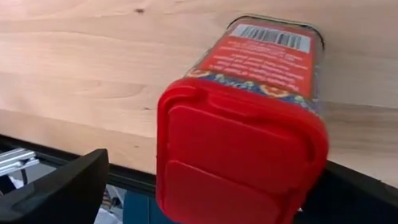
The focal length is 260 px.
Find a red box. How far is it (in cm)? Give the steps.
Location: (242, 167)
Opposite edges: (157, 134), (327, 136)
Span in the image = sqrt((327 - 157)**2 + (136 - 134)**2) = 170 px
Physical span ~ 4.8 cm
Distance from the camera = focal length * physical span / span in the image = 260 * 4.8 / 170 = 7.3 cm
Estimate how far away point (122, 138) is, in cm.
23.1
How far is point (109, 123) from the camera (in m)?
0.228
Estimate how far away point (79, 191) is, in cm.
7.9
